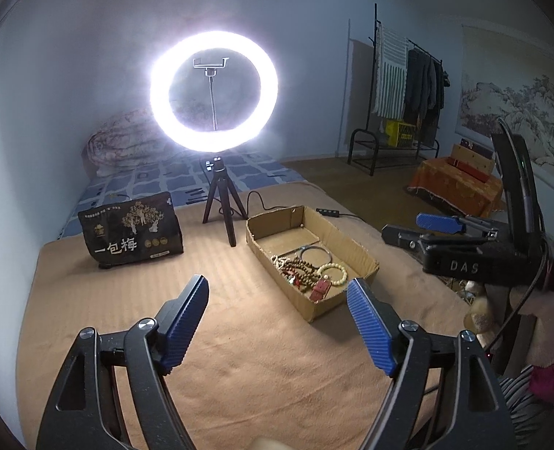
closest to lens, the point at (310, 137) or the point at (448, 164): The point at (448, 164).
the point at (370, 151) to the point at (455, 316) depth separation: 6.8 ft.
distance the point at (408, 245) to the point at (370, 151): 8.6 ft.
closest between the point at (408, 245) and the point at (154, 333): The point at (154, 333).
the point at (453, 184) camera distance: 4.1 ft.
